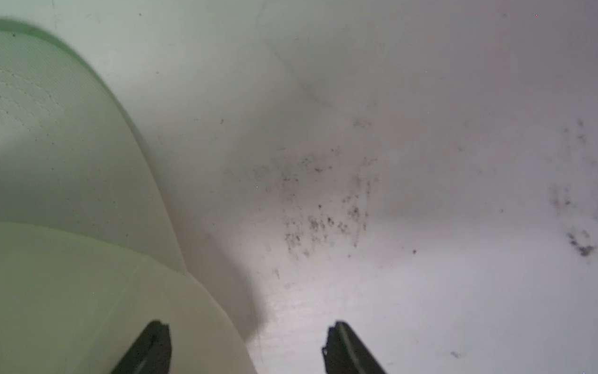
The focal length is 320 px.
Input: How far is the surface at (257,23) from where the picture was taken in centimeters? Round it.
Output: 12 cm.
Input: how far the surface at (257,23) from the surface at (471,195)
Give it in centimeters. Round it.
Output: 10 cm.
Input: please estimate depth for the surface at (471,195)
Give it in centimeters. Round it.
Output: 14 cm.
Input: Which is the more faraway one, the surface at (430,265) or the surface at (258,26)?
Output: The surface at (430,265).
